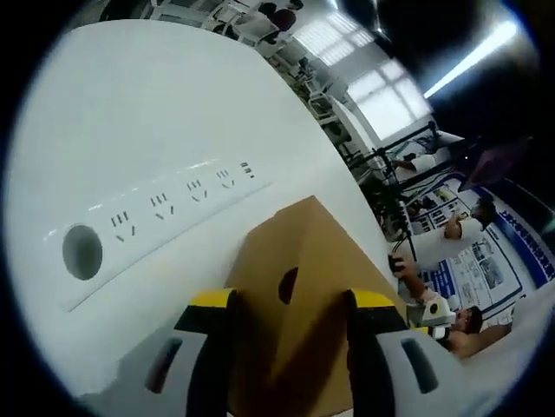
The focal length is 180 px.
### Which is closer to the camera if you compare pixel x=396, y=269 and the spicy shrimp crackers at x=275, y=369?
not in the image

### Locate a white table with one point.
x=173, y=104

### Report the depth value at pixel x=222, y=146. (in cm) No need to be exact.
about 22 cm

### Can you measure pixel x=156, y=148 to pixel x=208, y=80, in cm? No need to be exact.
about 21 cm

